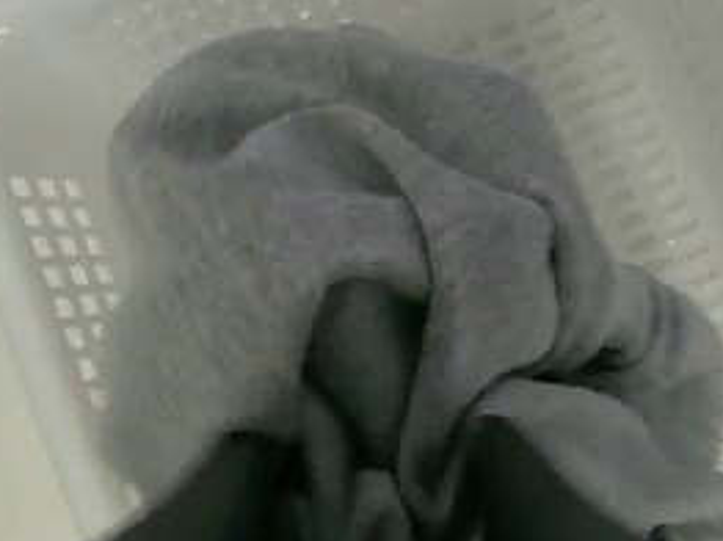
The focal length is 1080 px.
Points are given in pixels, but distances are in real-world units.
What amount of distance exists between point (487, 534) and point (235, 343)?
41mm

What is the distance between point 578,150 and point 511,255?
28.5 cm

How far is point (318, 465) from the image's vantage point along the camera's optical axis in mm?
131

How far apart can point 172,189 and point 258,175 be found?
0.012m

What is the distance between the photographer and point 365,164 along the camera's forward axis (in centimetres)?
14.6

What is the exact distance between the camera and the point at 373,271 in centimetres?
13.5

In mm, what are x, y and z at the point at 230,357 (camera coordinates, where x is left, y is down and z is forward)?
(16, 11, 135)

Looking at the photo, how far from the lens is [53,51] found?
0.357 meters

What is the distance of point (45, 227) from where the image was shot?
1.148ft

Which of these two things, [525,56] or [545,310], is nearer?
[545,310]

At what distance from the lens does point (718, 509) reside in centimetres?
14.5

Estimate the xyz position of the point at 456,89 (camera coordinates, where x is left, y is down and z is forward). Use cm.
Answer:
(-1.3, -2.5, 15.3)

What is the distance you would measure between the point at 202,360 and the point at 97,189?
25.1 cm

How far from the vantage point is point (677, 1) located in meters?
0.381

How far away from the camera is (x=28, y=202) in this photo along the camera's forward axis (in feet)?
1.141

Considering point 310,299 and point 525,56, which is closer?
point 310,299

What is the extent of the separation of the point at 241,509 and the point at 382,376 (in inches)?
1.32

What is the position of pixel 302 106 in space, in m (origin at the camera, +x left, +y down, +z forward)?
(0.008, -0.023, 0.152)

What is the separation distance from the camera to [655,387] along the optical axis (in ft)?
0.491
